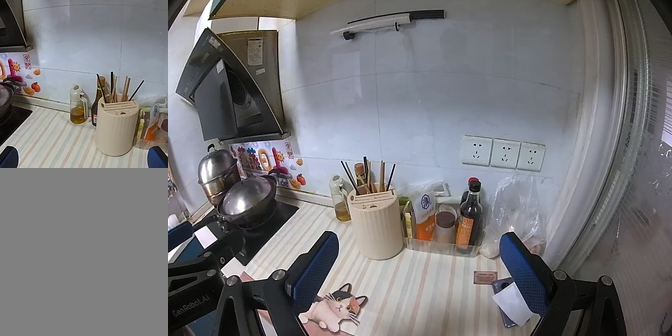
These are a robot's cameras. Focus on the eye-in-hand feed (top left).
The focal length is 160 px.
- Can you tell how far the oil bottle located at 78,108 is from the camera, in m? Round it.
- Approx. 0.69 metres.
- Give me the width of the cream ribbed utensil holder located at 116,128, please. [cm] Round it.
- Approx. 14 centimetres.
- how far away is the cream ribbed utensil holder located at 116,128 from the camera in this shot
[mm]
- Approx. 488 millimetres.
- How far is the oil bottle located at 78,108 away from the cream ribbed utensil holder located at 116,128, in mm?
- Approx. 243 millimetres.
